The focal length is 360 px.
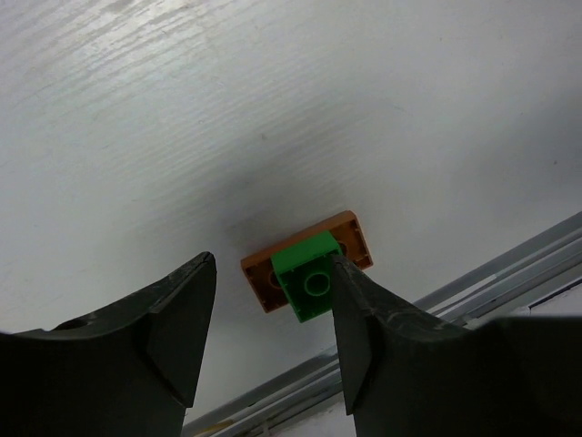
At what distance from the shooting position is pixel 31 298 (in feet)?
0.594

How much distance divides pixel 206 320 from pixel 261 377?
112 mm

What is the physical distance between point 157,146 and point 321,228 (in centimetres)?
8.9

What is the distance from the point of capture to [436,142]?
0.186 metres

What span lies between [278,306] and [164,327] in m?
0.110

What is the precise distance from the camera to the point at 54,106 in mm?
152

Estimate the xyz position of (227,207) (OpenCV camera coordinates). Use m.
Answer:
(-0.028, -0.007, 0.181)

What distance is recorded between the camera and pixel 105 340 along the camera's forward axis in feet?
0.198

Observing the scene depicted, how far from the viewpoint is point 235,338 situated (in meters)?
0.210

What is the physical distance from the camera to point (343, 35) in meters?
0.161

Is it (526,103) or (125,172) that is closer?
(125,172)

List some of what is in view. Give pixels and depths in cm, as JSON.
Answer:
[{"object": "small green lego", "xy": [309, 284], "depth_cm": 17.3}, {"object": "orange-brown lego", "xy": [349, 238], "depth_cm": 18.9}, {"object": "table", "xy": [273, 91], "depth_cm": 16.5}]

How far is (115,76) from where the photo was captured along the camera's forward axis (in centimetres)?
15.2

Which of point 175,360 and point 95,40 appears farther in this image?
point 95,40

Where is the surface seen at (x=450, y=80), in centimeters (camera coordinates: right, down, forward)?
(8.3, -7.0, 17.6)

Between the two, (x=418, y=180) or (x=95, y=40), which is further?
(x=418, y=180)

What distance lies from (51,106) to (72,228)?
0.057 metres

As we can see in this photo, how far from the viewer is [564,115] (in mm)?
193
